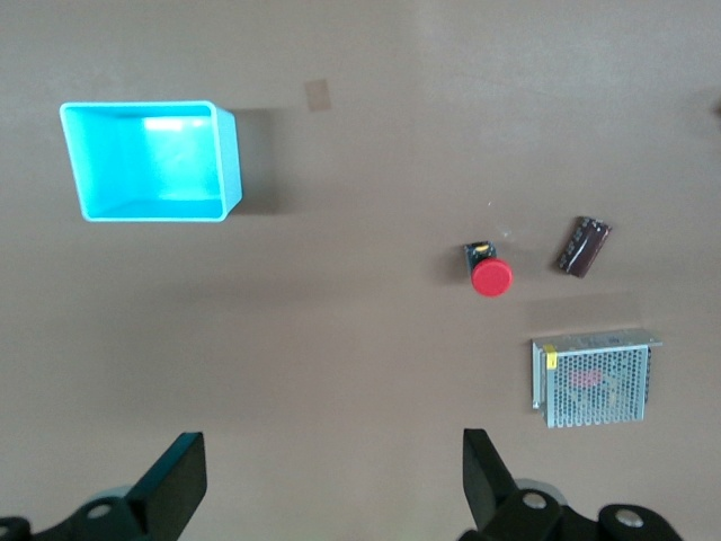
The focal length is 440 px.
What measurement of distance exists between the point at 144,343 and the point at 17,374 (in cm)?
18.9

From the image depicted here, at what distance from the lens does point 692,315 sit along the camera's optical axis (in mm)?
495

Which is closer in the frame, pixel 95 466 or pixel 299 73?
pixel 299 73

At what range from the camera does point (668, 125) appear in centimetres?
43.2

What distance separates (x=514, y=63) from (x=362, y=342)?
0.340m

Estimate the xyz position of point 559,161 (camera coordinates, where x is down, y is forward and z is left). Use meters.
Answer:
(-0.118, 0.449, -0.202)

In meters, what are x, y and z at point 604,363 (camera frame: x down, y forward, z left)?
(0.097, 0.480, -0.266)

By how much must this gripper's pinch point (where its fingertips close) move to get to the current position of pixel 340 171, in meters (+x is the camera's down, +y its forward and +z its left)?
(-0.173, 0.301, 0.014)

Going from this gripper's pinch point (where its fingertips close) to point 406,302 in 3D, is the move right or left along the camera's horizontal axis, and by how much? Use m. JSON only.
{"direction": "right", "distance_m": 0.059}

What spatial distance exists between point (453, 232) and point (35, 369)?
562 mm

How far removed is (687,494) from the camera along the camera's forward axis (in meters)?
0.575

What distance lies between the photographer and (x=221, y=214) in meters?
0.425

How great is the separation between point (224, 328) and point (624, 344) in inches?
18.08

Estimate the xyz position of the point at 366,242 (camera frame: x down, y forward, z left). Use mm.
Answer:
(-36, 489, -3)

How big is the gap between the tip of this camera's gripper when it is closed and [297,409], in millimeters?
423

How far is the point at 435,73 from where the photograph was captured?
430 millimetres

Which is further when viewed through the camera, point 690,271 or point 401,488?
point 401,488

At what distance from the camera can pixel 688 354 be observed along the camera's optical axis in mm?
511

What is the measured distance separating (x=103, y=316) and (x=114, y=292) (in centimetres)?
3.8

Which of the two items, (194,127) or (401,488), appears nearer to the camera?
(194,127)

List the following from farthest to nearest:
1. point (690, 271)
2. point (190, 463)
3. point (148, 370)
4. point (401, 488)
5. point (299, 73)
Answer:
point (401, 488), point (148, 370), point (690, 271), point (299, 73), point (190, 463)

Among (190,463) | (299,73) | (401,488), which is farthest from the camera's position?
(401,488)

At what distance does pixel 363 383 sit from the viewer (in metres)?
0.548

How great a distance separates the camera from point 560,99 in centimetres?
43.0

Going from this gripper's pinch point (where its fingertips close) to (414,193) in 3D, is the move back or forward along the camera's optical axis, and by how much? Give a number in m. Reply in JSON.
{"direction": "forward", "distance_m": 0.304}

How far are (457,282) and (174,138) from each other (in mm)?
348

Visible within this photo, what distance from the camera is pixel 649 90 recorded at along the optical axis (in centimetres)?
42.3
